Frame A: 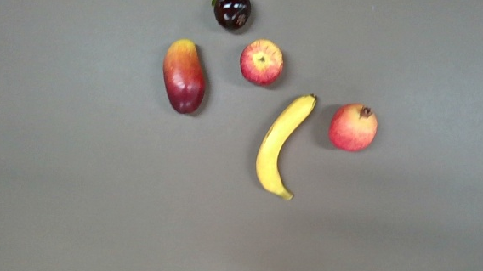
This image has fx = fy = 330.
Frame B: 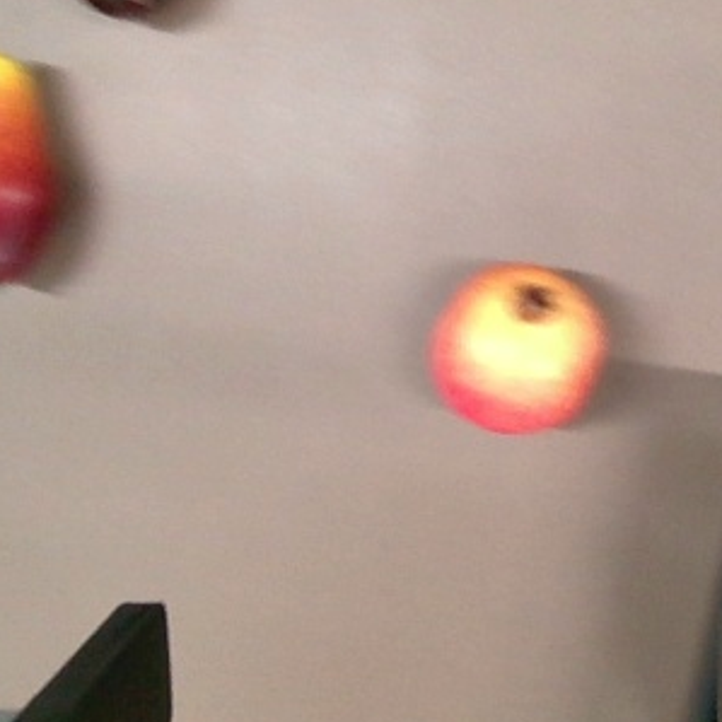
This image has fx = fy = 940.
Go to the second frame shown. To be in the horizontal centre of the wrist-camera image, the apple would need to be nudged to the left.
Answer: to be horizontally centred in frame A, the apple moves left.
